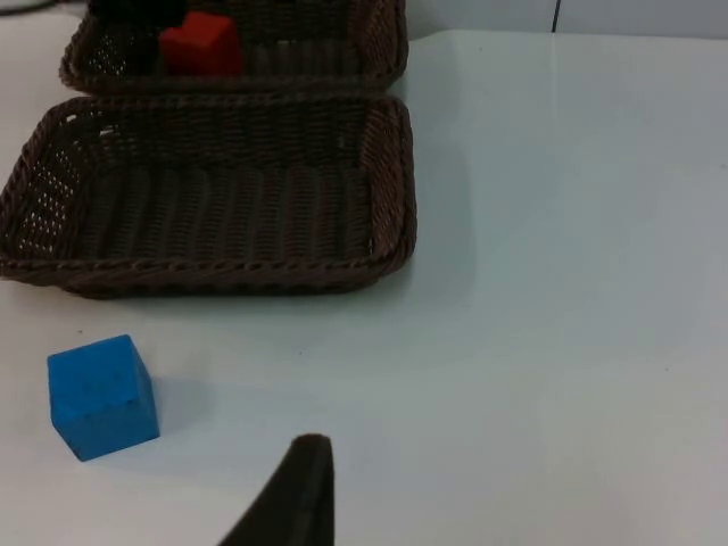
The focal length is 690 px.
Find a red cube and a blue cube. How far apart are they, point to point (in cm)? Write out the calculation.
Red cube: pixel (201, 44), depth ≈ 60.9 cm
Blue cube: pixel (102, 397), depth ≈ 40.6 cm
Offset across the image ≈ 27.8 cm
Depth offset = 60.9 - 40.6 = 20.3 cm
Distance = sqrt(offset across the image^2 + depth offset^2) = sqrt(27.8^2 + 20.3^2) = 34.4 cm
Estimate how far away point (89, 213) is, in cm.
55.9
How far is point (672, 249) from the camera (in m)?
0.526
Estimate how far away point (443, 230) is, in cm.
55.0
